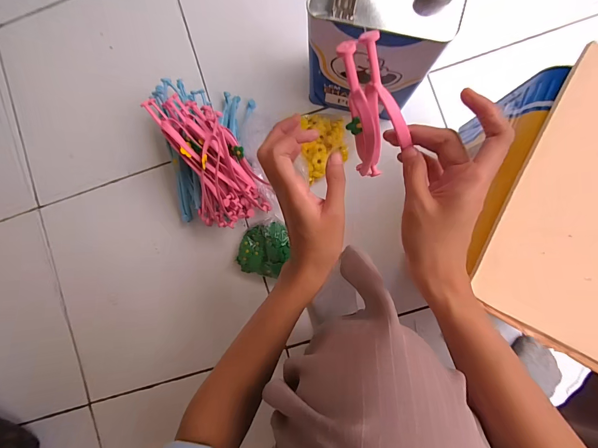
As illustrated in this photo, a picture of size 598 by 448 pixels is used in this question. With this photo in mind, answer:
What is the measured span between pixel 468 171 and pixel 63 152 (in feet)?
2.53

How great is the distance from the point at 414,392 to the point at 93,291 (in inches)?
25.44

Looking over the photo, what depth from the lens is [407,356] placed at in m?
0.19

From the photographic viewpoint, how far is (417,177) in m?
0.24

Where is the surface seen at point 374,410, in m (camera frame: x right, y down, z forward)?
(0.040, 0.099, 0.170)

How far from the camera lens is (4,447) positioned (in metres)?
0.51

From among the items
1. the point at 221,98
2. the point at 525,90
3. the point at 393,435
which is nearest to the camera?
the point at 393,435

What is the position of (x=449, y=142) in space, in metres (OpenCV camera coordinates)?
(0.113, -0.062, 0.239)

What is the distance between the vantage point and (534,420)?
8.56 inches

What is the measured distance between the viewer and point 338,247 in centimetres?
27.5

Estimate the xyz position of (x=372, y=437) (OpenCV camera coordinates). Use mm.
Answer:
(38, 110, 166)

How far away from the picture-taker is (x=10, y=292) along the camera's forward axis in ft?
2.01

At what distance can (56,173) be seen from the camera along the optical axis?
0.63 m

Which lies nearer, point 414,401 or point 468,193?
point 414,401

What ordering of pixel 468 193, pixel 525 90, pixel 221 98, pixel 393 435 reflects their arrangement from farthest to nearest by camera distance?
pixel 221 98
pixel 525 90
pixel 468 193
pixel 393 435

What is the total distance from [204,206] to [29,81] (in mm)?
493

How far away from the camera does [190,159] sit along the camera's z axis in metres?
0.46

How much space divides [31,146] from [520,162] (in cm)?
82.8

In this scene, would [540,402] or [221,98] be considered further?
[221,98]

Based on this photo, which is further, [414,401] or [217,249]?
[217,249]

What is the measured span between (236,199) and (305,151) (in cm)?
14.7

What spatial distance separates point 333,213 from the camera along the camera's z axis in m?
0.26

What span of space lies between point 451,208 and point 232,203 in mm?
358
